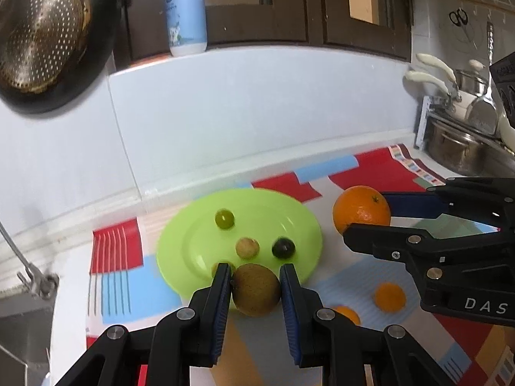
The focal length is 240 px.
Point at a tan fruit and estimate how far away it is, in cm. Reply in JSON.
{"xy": [247, 248], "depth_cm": 27.7}
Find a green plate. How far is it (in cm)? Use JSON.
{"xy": [296, 218], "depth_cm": 33.1}
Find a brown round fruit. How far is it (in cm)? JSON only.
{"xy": [255, 289], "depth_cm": 10.6}
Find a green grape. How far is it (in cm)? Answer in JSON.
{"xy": [224, 219], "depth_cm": 32.5}
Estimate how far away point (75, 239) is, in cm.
32.4
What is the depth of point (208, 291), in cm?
9.7
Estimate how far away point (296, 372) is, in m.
0.178
